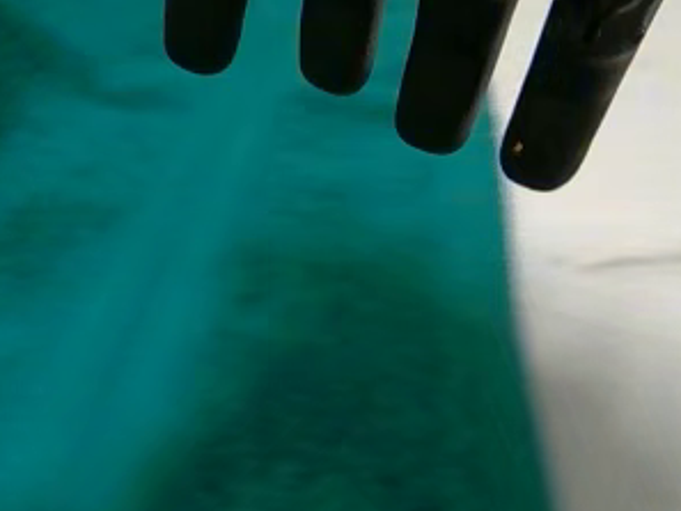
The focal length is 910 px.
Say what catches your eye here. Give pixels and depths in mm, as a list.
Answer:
- towel (196, 351): 195 mm

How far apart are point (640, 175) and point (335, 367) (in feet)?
0.45

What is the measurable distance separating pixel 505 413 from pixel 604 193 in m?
0.11

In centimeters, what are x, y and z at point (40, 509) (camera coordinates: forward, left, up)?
(15.4, 5.4, -4.6)

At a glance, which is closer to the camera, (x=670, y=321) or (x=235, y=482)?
(x=235, y=482)

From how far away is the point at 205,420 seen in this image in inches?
7.05

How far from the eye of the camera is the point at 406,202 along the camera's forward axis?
0.25m

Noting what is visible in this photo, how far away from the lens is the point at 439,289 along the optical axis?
22.2 centimetres

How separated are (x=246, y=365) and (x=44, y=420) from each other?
4.5 centimetres

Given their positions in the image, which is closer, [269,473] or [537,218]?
[269,473]

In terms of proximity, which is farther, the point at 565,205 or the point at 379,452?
the point at 565,205

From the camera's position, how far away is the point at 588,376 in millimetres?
201

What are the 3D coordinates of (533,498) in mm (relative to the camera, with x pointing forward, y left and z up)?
(170, -35, -45)

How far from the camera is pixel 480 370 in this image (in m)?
0.20

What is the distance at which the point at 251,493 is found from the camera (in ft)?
0.54

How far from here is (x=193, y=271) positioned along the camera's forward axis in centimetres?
21.7

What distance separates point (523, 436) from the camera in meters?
0.18
